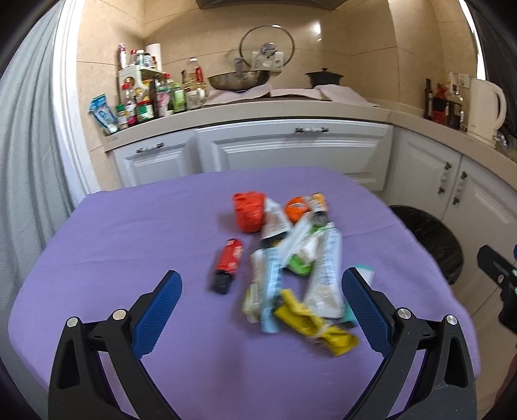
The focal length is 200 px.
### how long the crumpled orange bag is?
Approx. 6.5 centimetres

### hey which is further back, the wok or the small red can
The wok

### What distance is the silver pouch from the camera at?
Approx. 18.7 centimetres

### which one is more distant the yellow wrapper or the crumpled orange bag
The crumpled orange bag

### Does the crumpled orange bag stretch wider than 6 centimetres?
No

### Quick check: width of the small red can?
Approx. 2.5 centimetres

